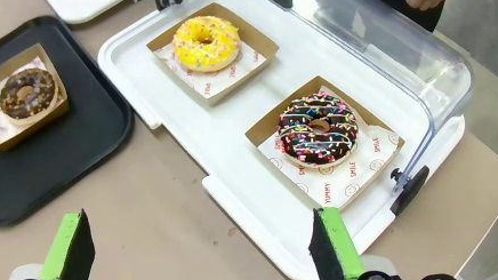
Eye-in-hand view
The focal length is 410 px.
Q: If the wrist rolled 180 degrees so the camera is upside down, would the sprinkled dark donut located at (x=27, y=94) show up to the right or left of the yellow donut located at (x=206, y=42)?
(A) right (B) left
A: (A) right
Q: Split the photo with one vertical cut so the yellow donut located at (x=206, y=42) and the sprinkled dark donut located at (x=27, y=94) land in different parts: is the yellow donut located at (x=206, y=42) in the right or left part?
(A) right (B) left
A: (A) right
